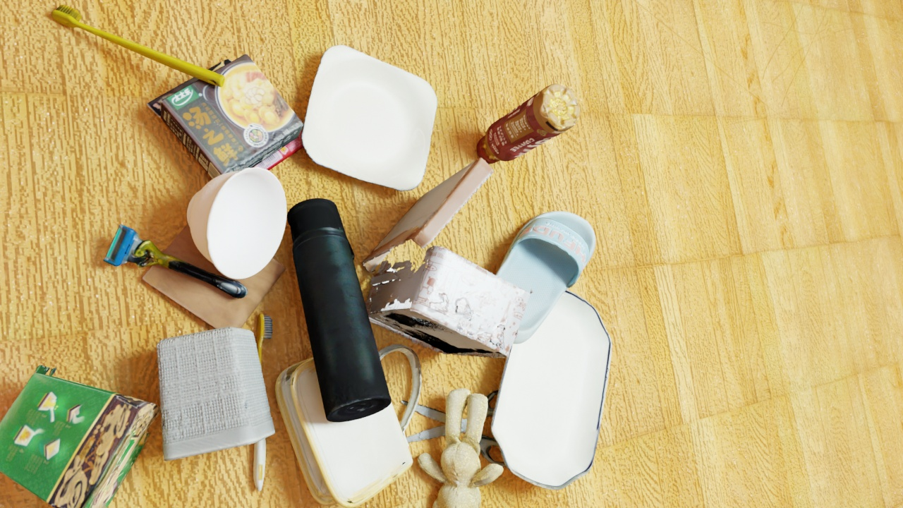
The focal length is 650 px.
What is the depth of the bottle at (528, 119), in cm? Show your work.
Edge pixels: (477, 152), (576, 98)
True span across the view ≈ 14.6 cm
Span in pixels = √((576 − 477)² + (152 − 98)²) = 113 px
Distance = focal length × true span ÷ span in pixels = 650 × 14.6 ÷ 113 = 84.0 cm
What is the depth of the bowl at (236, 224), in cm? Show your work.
Edge pixels: (237, 171), (237, 280)
True span across the view ≈ 11.5 cm
Span in pixels = 280 − 171 = 109 px
Distance = focal length × true span ÷ span in pixels = 650 × 11.5 ÷ 109 = 68.6 cm
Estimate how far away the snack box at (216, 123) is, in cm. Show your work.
Edge pixels: (195, 78), (266, 168)
True span across the view ≈ 12.8 cm
Span in pixels = √((266 − 195)² + (168 − 78)²) = 115 px
Distance = focal length × true span ÷ span in pixels = 650 × 12.8 ÷ 115 = 72.3 cm
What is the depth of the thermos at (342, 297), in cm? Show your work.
Edge pixels: (306, 200), (361, 418)
True span across the view ≈ 24.7 cm
Span in pixels = √((361 − 306)² + (418 − 200)²) = 225 px
Distance = focal length × true span ÷ span in pixels = 650 × 24.7 ÷ 225 = 71.4 cm
